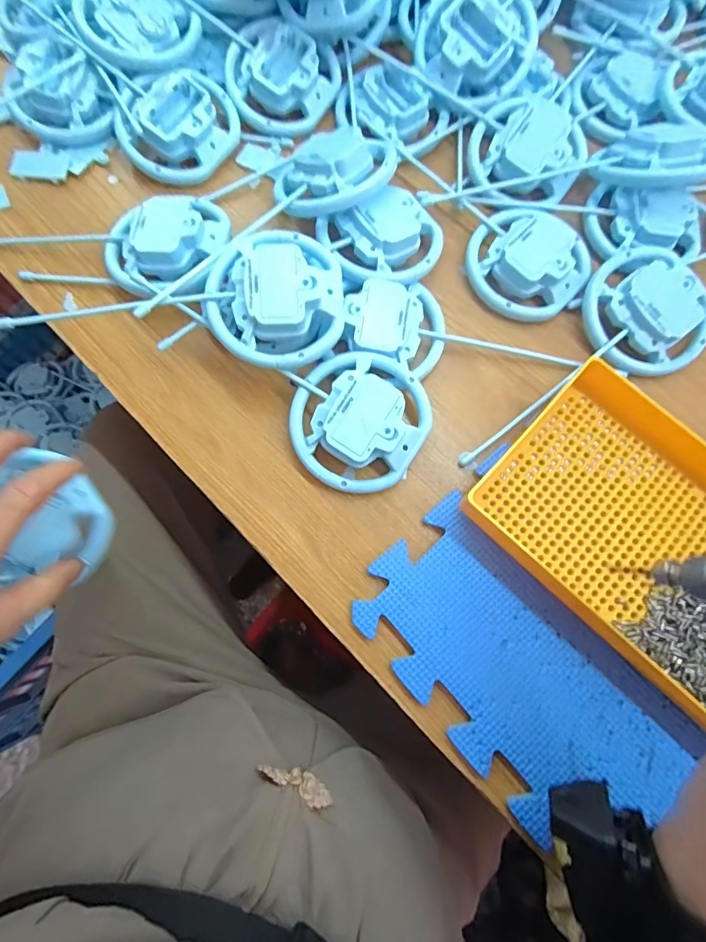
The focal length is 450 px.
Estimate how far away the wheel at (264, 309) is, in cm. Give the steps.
Endpoints: (202, 305), (343, 305)
Physical size ~ 10.6 cm
Size in the image = 343 - 202 = 141 px
Depth = focal length * physical size / size in the image = 450 * 10.6 / 141 = 33.8 cm
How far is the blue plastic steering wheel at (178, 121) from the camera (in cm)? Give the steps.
Endpoints: (113, 127), (241, 127)
Physical size ~ 11.2 cm
Size in the image = 241 - 113 = 128 px
Depth = focal length * physical size / size in the image = 450 * 11.2 / 128 = 39.4 cm
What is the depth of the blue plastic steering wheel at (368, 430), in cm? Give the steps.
Endpoints: (288, 423), (432, 423)
Physical size ~ 10.8 cm
Size in the image = 432 - 288 = 144 px
Depth = focal length * physical size / size in the image = 450 * 10.8 / 144 = 33.8 cm
